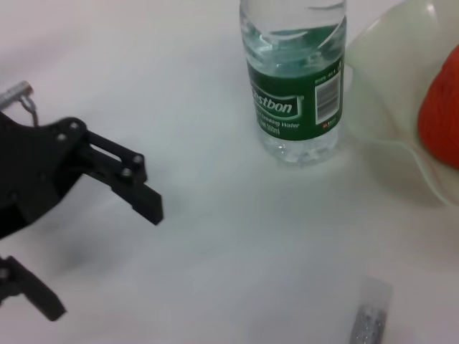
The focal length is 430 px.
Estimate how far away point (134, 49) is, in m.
0.443
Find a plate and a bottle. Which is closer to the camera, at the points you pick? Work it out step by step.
Plate: pixel (391, 93), depth ≈ 31.2 cm
Bottle: pixel (297, 86), depth ≈ 25.0 cm
Depths: 25.0 < 31.2
Answer: bottle
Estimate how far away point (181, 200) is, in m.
0.307
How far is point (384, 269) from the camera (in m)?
0.250
